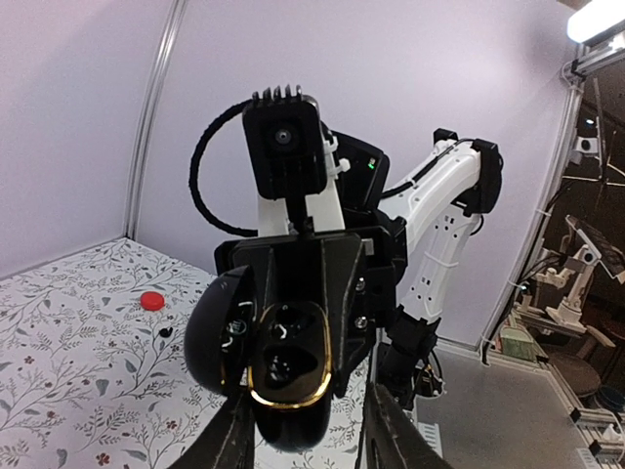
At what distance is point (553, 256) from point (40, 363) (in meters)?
1.020

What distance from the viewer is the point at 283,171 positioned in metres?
0.157

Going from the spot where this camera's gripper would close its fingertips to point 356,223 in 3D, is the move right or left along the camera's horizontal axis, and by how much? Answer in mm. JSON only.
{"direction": "right", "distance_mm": 36}

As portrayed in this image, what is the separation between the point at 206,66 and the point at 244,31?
0.132 meters

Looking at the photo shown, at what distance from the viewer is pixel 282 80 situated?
723mm

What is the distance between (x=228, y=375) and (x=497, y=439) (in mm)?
599

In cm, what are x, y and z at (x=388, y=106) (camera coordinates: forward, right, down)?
(68.5, 17.2, -27.0)

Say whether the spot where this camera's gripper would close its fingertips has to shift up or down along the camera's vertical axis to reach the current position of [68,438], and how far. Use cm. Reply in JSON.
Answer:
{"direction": "down", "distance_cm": 19.0}

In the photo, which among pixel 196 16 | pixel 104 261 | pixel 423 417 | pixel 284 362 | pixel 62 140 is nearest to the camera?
pixel 284 362

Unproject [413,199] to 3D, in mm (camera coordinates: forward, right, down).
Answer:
(339, 110, -32)

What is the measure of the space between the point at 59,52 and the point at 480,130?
906 millimetres

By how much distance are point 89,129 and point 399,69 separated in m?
0.719

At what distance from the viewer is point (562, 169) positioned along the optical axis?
1.981ft

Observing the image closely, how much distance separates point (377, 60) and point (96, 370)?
0.792 meters

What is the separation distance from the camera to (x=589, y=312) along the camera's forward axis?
2.860m

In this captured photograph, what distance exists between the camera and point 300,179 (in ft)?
0.522

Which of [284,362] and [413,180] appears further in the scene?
[413,180]

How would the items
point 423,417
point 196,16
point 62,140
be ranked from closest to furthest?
point 423,417 < point 62,140 < point 196,16

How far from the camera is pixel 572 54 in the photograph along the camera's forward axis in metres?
0.547

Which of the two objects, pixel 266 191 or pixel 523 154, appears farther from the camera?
pixel 523 154

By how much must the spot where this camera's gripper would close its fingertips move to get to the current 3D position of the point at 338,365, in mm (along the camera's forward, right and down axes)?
(5, 9, -9)

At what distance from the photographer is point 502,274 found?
0.697 meters

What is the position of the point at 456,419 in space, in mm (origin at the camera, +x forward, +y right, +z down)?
(481, 258, 333)

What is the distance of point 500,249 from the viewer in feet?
2.257

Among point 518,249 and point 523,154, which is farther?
point 518,249

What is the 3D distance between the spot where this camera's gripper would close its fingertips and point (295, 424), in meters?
0.020

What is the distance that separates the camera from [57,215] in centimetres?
60.5
